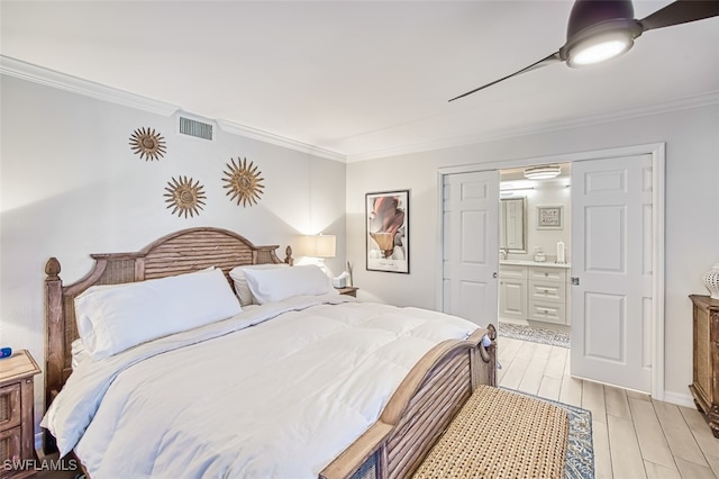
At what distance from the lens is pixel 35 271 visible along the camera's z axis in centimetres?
215

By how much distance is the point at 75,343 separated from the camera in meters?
2.21

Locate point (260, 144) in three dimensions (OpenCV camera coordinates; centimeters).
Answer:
(-106, -101, 357)

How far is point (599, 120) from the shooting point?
9.91 ft

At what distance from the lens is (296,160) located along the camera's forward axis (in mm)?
3953

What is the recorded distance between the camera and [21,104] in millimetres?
2115

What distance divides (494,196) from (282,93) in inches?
95.1

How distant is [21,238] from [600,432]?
161 inches

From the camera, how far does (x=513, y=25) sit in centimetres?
171

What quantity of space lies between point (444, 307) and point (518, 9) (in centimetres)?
306

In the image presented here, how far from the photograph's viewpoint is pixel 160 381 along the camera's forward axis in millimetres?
1477

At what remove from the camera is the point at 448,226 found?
396 centimetres

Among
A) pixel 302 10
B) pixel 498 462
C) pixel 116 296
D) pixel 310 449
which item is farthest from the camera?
pixel 116 296

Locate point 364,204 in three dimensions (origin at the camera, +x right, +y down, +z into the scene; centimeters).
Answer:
(7, -48, 452)

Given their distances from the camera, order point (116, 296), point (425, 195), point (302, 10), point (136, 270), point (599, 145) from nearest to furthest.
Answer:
1. point (302, 10)
2. point (116, 296)
3. point (136, 270)
4. point (599, 145)
5. point (425, 195)

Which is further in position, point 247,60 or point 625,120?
point 625,120

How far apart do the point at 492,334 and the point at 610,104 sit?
2150mm

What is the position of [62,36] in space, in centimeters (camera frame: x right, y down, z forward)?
(-162, -111, 183)

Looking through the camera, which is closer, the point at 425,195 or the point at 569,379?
the point at 569,379

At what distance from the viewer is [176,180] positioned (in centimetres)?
288

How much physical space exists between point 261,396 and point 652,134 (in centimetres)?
357

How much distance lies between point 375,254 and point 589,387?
8.55ft
